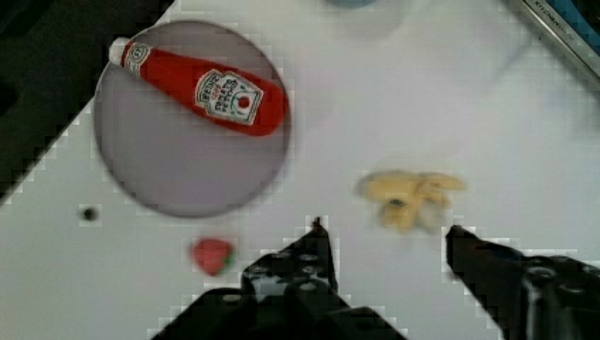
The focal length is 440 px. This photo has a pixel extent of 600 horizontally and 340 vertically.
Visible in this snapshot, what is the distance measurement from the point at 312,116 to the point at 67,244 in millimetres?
360

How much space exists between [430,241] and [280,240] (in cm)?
19.7

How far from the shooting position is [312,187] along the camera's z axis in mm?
575

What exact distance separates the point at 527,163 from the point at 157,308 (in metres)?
0.52

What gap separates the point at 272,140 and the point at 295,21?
16.3 cm

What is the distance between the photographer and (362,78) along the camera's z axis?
58.3 cm

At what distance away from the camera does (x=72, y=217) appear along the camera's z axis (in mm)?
571

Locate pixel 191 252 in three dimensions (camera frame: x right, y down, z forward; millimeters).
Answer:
(-151, 114, 573)

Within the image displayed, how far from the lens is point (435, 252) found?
57.5cm

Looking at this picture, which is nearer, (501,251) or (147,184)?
(501,251)

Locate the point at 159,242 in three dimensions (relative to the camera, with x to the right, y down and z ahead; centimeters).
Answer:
(-19.3, 10.1, 57.3)

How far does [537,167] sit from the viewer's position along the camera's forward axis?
1.899ft

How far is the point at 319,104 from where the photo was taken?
22.77 inches

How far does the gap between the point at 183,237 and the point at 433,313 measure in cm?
34.2

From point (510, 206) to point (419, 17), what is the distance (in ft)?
0.91

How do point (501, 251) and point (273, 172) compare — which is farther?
point (273, 172)

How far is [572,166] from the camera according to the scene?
579 millimetres

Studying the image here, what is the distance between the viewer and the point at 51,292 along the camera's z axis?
570mm

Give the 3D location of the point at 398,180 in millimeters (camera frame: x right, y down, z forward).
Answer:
(120, 19, 572)

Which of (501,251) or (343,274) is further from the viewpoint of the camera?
(343,274)

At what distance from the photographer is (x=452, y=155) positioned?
1.898 feet
